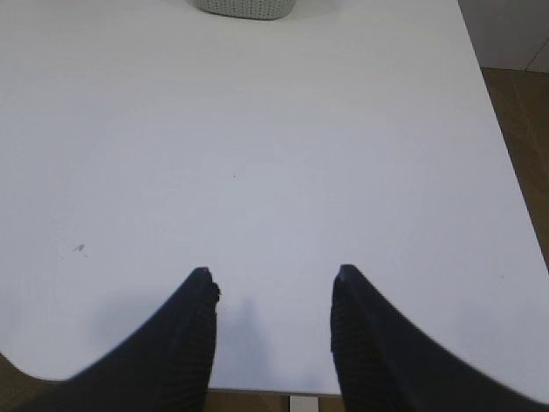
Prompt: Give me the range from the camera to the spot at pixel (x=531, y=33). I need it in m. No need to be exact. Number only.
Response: 1.50

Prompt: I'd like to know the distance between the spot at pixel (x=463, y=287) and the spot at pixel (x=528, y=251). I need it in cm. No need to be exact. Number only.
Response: 7

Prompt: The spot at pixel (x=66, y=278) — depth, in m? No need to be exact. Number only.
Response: 0.33

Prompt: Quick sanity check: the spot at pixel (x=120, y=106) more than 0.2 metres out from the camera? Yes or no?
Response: yes

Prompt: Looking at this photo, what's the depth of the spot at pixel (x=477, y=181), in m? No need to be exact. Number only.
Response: 0.41

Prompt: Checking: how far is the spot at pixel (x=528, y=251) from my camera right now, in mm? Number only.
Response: 376

